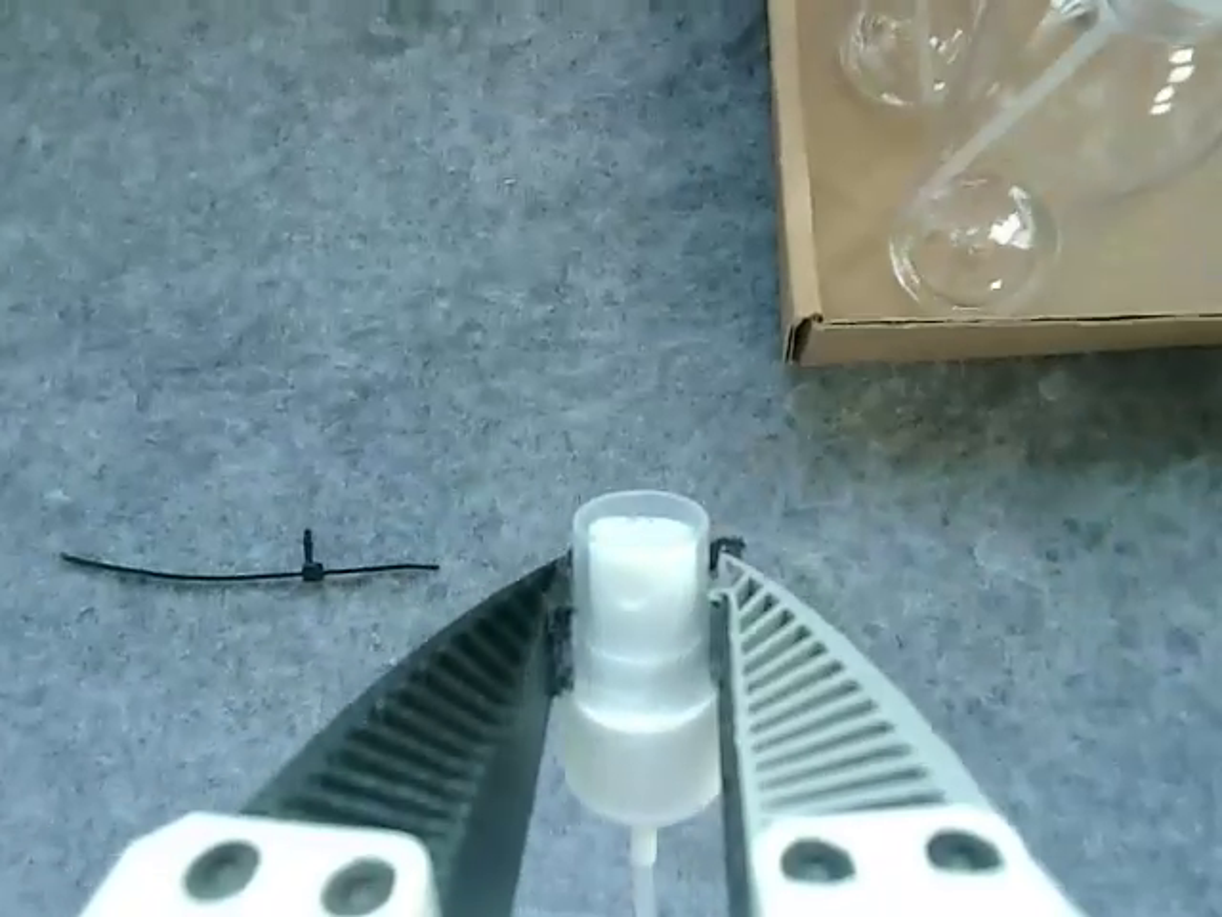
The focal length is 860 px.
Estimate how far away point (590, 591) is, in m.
0.123
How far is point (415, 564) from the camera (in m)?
0.225
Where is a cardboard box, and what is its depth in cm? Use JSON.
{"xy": [1138, 285], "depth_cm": 20.3}
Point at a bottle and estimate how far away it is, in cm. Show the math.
Location: (1083, 104)
Edge pixels: (936, 159), (1201, 159)
Size in the image = 1201 − 936 = 265 px
Actual size ≈ 6.1 cm
Depth = focal length × actual size ÷ size in the image = 860 × 6.1 ÷ 265 = 19.8 cm
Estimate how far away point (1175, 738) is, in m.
0.193
